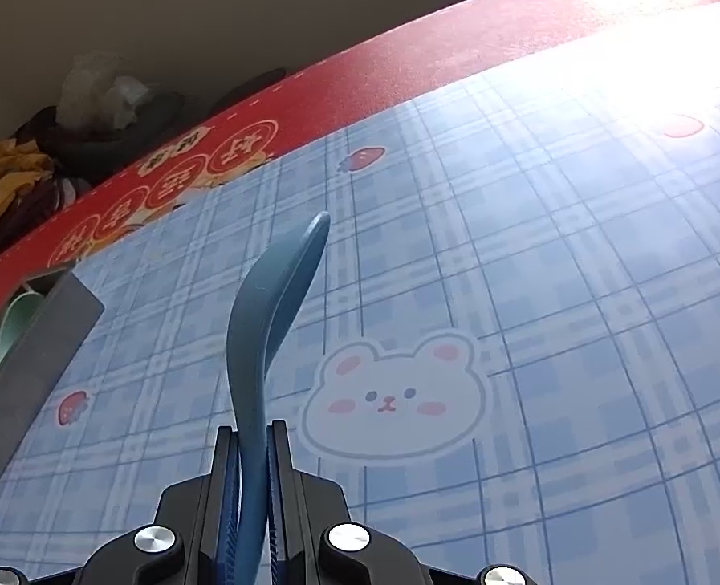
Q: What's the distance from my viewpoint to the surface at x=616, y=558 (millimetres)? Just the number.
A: 98
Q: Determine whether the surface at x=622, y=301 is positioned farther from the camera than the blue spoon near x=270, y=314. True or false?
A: true
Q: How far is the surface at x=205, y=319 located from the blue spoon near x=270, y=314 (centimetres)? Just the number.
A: 13.7
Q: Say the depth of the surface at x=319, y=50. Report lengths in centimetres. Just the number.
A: 111.8
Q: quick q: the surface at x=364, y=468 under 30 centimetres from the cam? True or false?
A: true
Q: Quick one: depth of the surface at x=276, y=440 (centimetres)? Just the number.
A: 10.5
